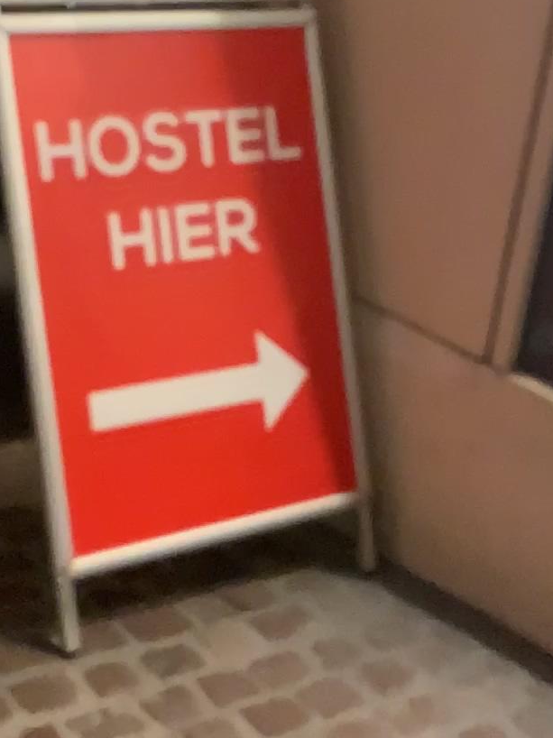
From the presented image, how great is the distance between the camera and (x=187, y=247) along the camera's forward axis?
7.78 feet

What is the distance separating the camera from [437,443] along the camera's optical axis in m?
2.50

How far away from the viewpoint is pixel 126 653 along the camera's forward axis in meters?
2.28

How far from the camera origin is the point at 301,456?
2.51 m

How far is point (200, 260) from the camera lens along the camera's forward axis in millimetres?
2388

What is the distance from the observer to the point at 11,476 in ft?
9.22

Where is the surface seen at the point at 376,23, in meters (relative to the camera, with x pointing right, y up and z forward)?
(0.17, 0.59, 2.46)

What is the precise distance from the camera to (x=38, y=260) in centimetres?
219

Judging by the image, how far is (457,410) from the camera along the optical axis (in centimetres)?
246

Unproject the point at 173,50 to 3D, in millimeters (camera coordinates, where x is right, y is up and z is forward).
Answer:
(-167, 517, 2335)

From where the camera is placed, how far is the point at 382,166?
251cm

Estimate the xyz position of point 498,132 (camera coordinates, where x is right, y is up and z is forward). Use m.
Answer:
(0.35, 0.38, 2.31)
